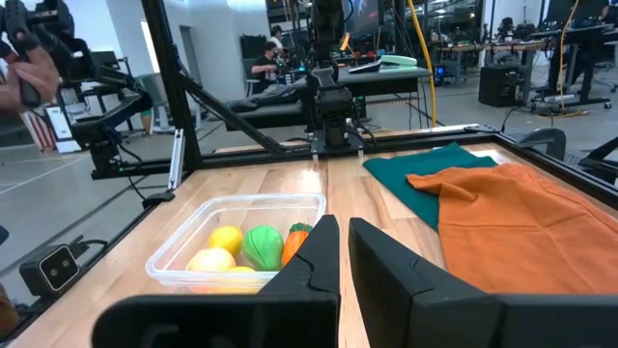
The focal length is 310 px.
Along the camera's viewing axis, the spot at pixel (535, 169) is 0.56 m out.
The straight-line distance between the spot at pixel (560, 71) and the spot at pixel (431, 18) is 1.81 m.
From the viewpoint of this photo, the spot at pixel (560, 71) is 3.50 m away.
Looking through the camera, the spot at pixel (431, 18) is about 4.49 m away.
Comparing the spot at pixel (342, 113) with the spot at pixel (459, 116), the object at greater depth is the spot at pixel (459, 116).
